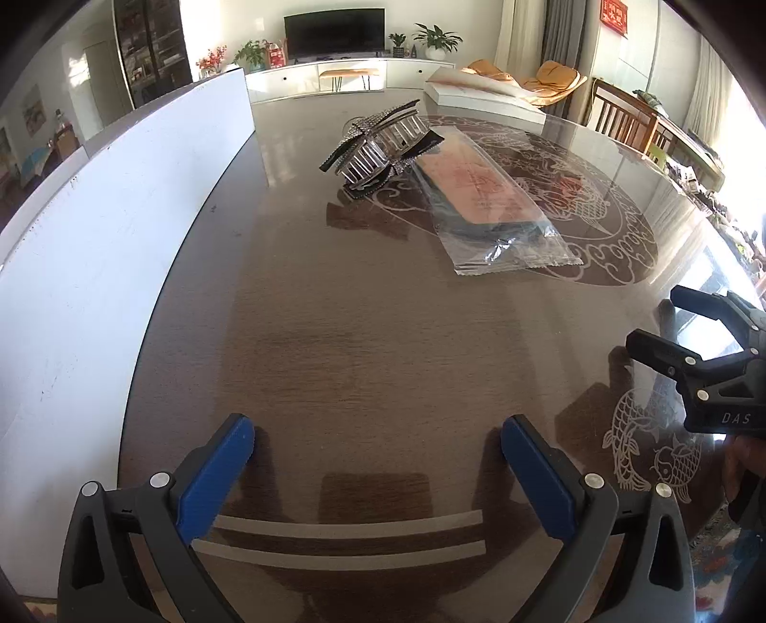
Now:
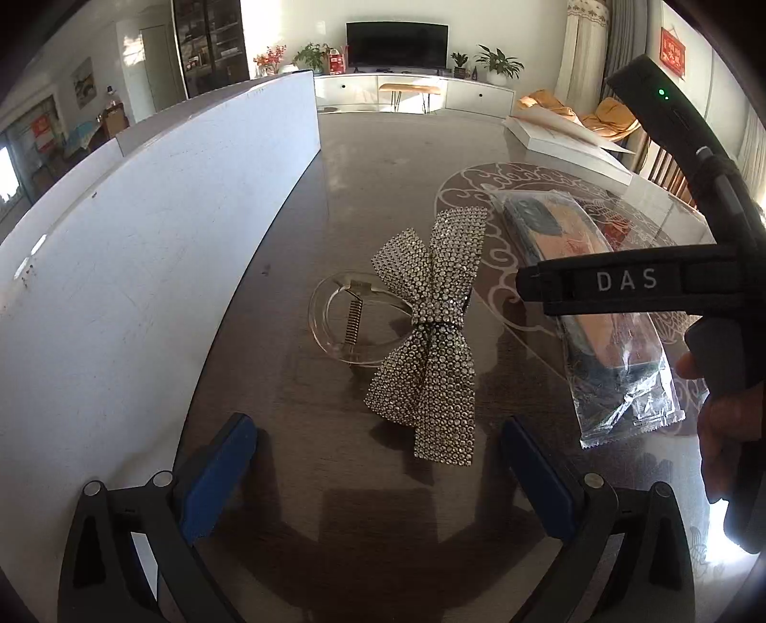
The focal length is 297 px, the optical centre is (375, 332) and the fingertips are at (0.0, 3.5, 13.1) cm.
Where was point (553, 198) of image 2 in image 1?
[443, 132]
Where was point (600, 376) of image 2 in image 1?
[466, 228]
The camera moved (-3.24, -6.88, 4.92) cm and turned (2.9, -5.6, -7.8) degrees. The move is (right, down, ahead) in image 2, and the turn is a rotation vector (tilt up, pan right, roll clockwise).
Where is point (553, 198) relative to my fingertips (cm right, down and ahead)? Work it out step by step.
Same point in image 1: (443, 132)
Lens distortion: too large to triangulate
Depth by eye ~ 20.7 cm
Right of the camera ~ 15.8 cm
Down from the camera ~ -11.9 cm
Offset = (right, down, depth) - fingertips = (15.8, -11.9, 20.7) - (0.0, 3.5, 13.1) = (15.8, -15.4, 7.6) cm
Between the fingers? no
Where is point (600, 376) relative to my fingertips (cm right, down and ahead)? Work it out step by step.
Same point in image 1: (466, 228)
Lens distortion: too large to triangulate
Depth by eye ~ 11.7 cm
Right of the camera ~ 11.4 cm
Down from the camera ~ 2.2 cm
Offset = (right, down, depth) - fingertips = (11.4, 2.2, 11.7) - (0.0, 3.5, 13.1) = (11.4, -1.3, -1.4) cm
Between the fingers? no
